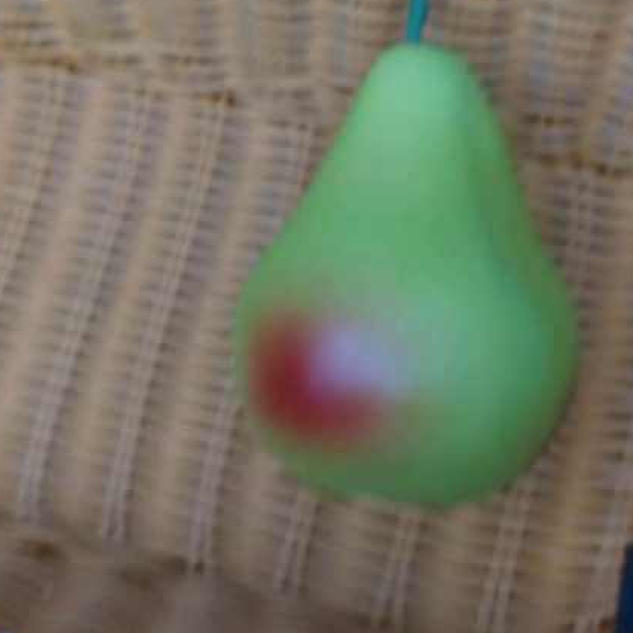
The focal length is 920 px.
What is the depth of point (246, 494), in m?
0.236
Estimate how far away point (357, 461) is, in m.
0.182
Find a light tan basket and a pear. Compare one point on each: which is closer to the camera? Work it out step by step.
Light tan basket: at (40, 183), depth: about 25.8 cm
Pear: at (406, 324), depth: about 17.4 cm
Depths: 17.4 < 25.8
Closer: pear
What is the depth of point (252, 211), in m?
0.248
